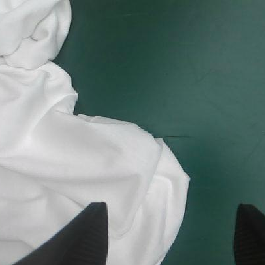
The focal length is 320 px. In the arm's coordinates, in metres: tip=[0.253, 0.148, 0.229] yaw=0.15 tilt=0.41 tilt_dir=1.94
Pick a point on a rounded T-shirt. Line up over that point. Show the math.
Rounded T-shirt: at (38, 150)
Spot straight below the gripper: (184, 187)
Gap right in the picture ≈ -0.118 m
Gap up in the picture ≈ 0.028 m
Picture right, in the arm's axes = (cos(yaw), sin(yaw)) = (cos(0.15), sin(0.15)) = (0.989, 0.149)
Picture up, in the arm's axes = (-sin(yaw), cos(yaw)) = (-0.149, 0.989)
Move = gap right × picture right + gap up × picture up = -0.118 × (0.989, 0.149) + 0.028 × (-0.149, 0.989) = (-0.121, 0.010) m
Target = tip + move = (0.253, 0.148) + (-0.121, 0.010) = (0.132, 0.158) m
Length of the move = √((-0.121)² + 0.010²) = 0.121 m
Lined up already (within 0.02 m)? 0.121 ≥ 0.02, so no
